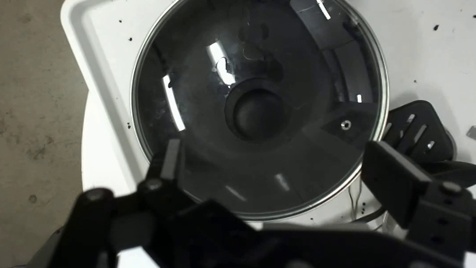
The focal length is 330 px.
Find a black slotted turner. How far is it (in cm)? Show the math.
Position in the image: (414, 131)
Edge pixels: (398, 107), (430, 161)
Size in pixels = √((430 − 398)² + (161 − 107)²) = 63 px
Real size ≈ 7.8 cm
Distance from the camera = focal length × real size / size in pixels = 330 × 7.8 / 63 = 40.9 cm
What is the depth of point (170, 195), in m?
0.110
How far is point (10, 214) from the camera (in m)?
1.487
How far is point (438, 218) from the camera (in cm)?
9.3
